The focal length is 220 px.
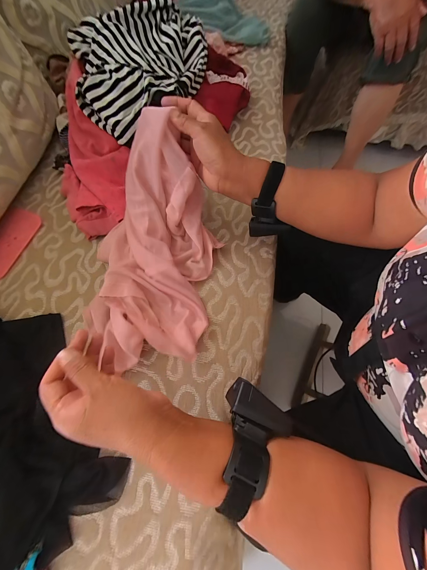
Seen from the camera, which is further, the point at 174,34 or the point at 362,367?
the point at 174,34

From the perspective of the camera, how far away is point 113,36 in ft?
1.278

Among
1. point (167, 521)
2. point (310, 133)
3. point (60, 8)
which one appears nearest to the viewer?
point (167, 521)

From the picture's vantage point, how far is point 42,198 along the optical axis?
44.8 cm

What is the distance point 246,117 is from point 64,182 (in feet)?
1.450

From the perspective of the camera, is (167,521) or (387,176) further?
(387,176)

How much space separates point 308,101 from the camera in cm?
85.7

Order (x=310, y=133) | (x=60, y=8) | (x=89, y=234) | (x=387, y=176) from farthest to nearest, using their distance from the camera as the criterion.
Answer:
(x=310, y=133) > (x=60, y=8) > (x=89, y=234) > (x=387, y=176)

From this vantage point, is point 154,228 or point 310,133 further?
point 310,133

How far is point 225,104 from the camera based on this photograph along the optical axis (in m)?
0.513

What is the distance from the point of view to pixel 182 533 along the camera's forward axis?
259 millimetres

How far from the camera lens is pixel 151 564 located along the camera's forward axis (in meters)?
0.249

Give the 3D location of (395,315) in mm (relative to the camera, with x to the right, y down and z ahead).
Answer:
(214, 36, 256)

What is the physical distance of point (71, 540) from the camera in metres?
0.259

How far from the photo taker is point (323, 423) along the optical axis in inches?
14.30

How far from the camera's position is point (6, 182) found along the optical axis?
401mm

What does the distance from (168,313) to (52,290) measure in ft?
0.684

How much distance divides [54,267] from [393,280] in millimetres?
516

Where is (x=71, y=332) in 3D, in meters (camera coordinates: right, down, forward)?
(-0.226, 0.075, 0.347)

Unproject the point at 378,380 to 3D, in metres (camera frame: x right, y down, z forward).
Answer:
(0.218, 0.127, 0.289)

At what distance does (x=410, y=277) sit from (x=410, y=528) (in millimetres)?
217

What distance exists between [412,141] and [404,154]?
5.3cm

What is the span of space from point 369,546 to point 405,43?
941mm
